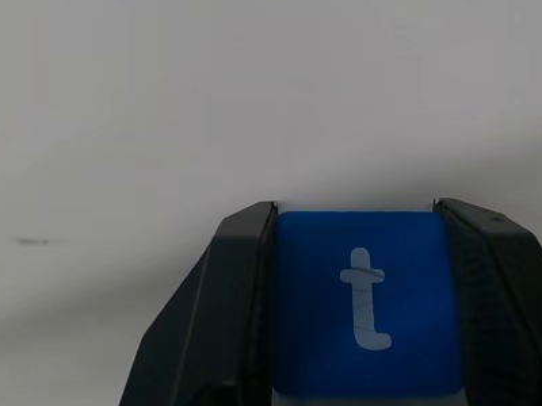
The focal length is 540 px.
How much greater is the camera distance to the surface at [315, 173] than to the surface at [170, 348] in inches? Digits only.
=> 1.7
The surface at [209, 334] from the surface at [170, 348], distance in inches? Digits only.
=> 0.2
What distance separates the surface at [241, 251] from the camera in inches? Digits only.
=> 2.9
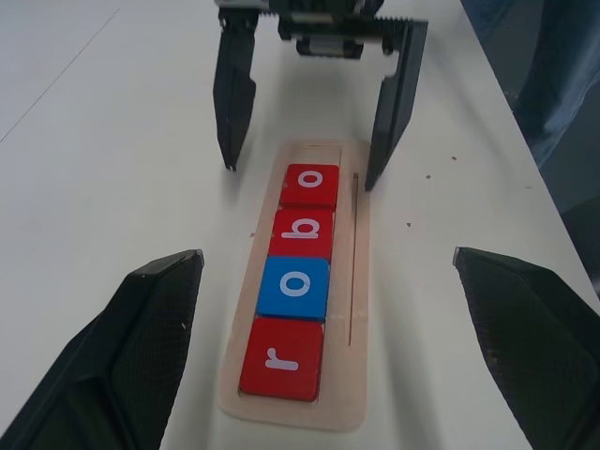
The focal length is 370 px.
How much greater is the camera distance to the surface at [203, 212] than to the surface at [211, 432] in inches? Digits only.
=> 2.5
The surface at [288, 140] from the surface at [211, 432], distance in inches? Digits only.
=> 6.7
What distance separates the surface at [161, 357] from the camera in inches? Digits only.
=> 2.9
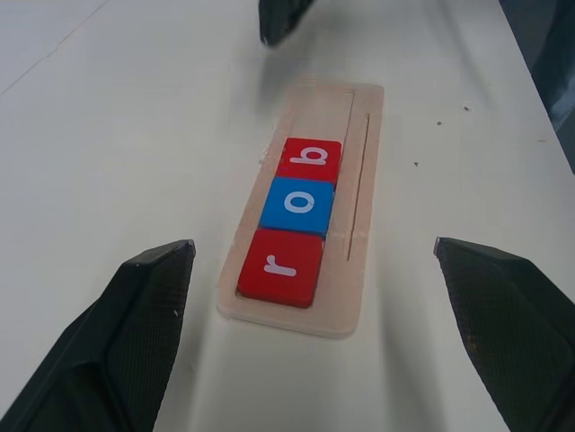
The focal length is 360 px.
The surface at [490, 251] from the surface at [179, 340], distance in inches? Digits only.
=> 3.1
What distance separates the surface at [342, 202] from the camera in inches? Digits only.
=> 7.0
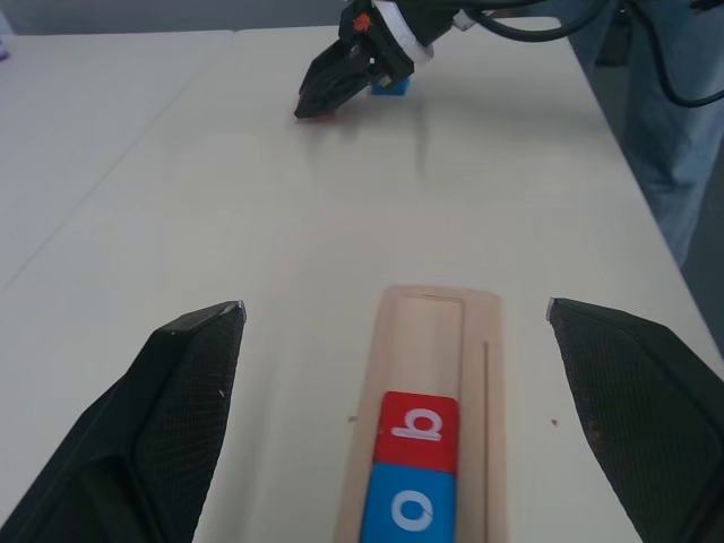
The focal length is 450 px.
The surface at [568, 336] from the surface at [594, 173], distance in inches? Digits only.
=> 10.3
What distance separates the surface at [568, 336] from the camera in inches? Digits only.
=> 3.7
